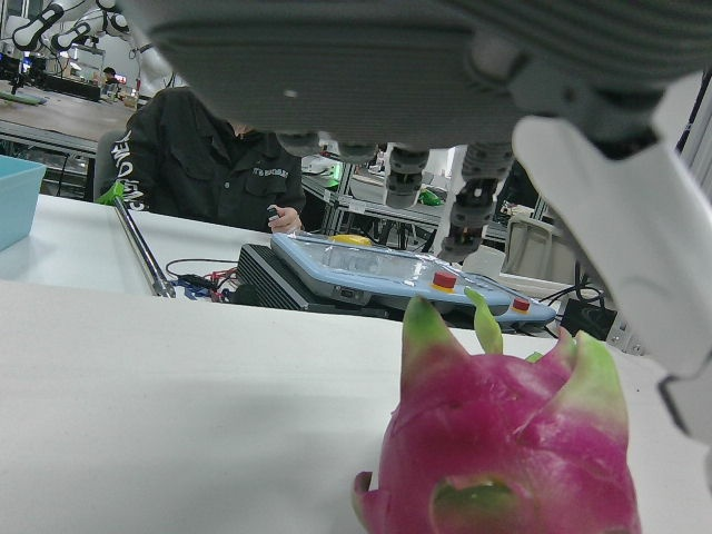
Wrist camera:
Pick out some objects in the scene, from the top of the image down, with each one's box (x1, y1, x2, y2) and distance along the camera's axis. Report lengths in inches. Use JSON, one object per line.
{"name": "gray chair", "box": [91, 130, 125, 200], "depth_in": 50.7}
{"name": "light blue bin", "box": [0, 156, 46, 250], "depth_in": 26.3}
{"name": "pink dragon fruit", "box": [353, 298, 641, 534], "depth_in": 6.4}

